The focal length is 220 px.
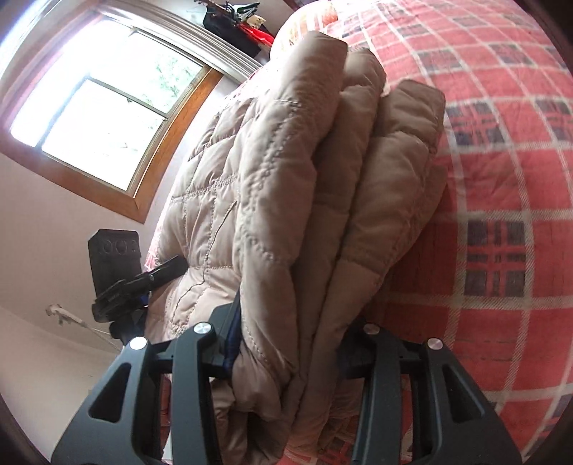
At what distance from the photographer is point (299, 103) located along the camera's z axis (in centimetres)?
8.6

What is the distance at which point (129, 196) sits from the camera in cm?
132.4

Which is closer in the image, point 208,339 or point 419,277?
point 208,339

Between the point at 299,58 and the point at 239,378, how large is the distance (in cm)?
15.4

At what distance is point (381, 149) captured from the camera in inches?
3.64

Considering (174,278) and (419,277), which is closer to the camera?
(419,277)

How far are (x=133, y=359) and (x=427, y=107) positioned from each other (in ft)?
0.604

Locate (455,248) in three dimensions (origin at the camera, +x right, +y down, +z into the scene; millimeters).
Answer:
(93, 7, 101)

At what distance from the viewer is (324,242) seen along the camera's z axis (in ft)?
0.305

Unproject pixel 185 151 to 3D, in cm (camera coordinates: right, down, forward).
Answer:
(-82.9, -66.8, 152.1)

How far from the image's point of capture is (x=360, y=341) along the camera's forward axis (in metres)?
0.084

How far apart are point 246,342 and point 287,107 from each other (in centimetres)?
10.6

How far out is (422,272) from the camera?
4.37 inches

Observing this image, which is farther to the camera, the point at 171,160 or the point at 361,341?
the point at 171,160

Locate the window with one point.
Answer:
(107, 100)

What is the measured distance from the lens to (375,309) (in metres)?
0.123

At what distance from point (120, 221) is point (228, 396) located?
172.4cm

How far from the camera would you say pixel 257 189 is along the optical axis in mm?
87
